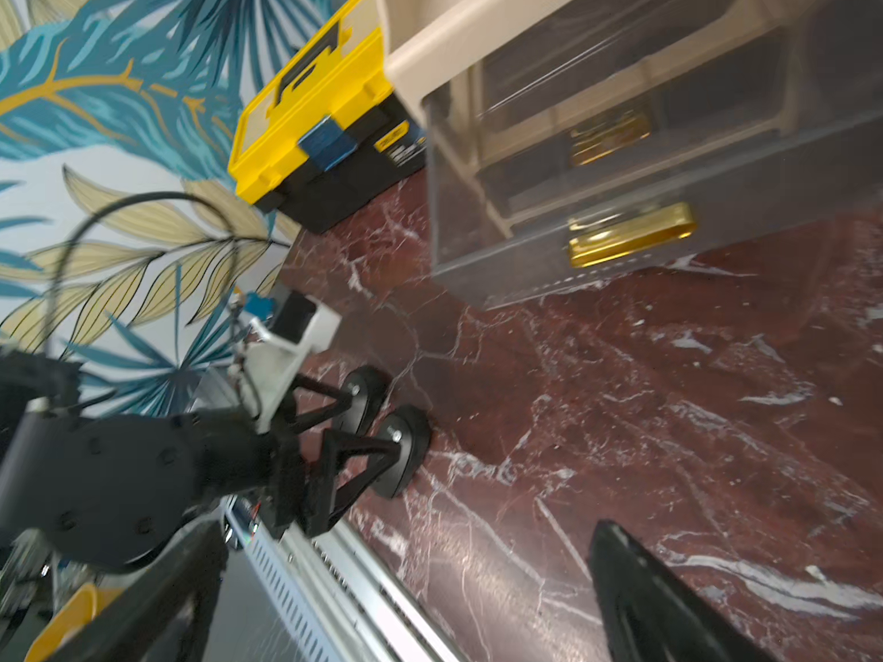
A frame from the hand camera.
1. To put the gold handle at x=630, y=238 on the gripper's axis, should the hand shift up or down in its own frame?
Move up.
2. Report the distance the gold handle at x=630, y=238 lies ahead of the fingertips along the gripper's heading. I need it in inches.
4.0 in or so.
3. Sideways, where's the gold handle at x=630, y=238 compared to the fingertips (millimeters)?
96 mm to the right, more or less.
